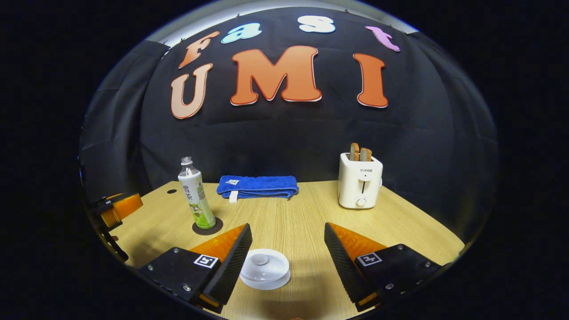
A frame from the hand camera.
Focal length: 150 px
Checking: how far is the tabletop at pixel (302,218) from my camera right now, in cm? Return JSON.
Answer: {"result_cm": 39.8}
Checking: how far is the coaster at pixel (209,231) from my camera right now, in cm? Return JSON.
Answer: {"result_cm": 31.2}
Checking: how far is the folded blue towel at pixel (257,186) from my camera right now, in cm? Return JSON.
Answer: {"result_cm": 59.7}
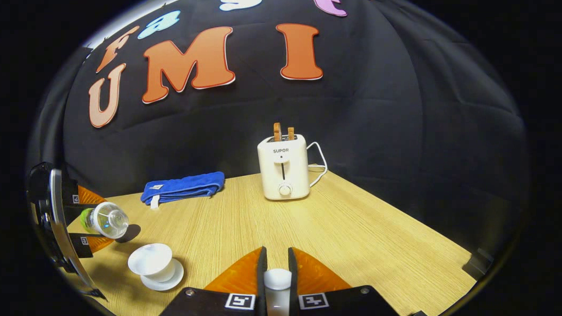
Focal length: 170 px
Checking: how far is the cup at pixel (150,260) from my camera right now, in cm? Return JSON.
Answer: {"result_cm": 14.0}
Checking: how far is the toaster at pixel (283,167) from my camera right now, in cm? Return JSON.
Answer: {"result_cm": 42.3}
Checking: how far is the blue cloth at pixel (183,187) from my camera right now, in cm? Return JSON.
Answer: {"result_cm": 56.1}
